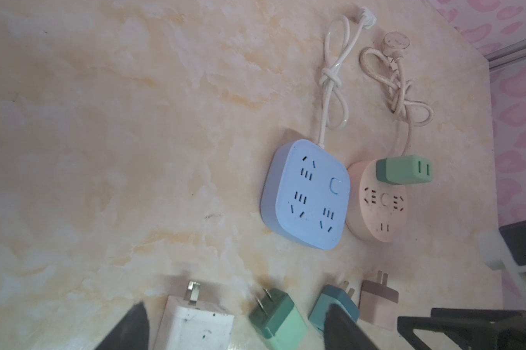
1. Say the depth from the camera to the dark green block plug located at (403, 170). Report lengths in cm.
30.5cm
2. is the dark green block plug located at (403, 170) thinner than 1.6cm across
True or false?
False
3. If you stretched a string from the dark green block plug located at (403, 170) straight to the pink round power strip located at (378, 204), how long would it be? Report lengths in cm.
5.0cm
